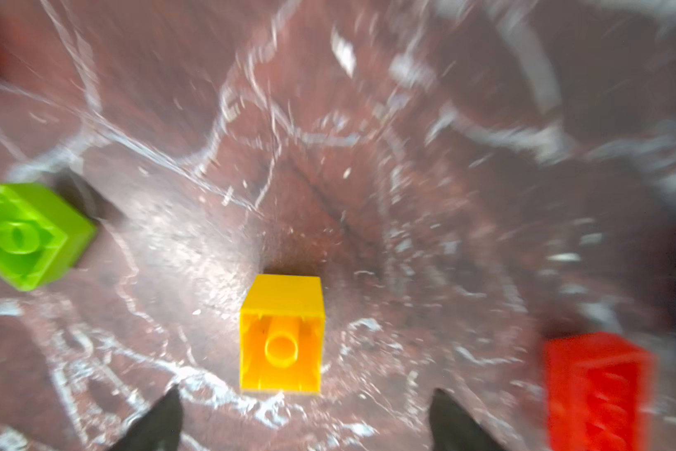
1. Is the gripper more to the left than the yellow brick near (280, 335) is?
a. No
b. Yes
a
